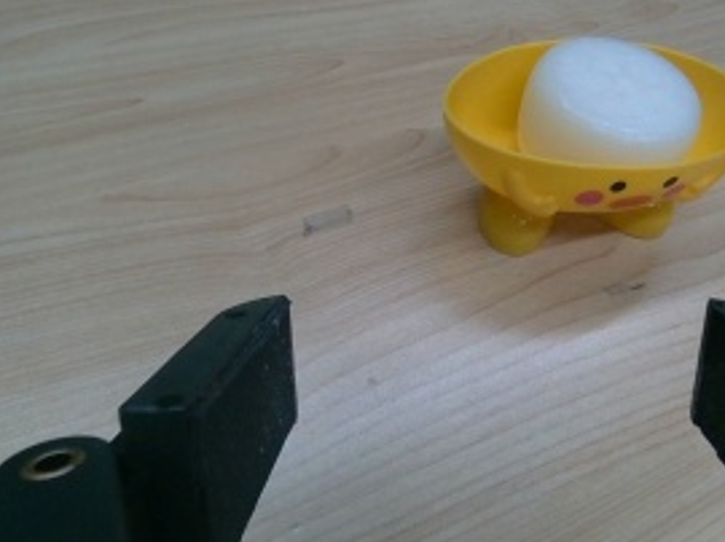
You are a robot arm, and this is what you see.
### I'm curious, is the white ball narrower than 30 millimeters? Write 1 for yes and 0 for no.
0

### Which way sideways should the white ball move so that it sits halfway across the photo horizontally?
left

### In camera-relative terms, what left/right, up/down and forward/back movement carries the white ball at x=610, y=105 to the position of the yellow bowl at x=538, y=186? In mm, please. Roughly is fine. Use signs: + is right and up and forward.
(-25, -28, 1)

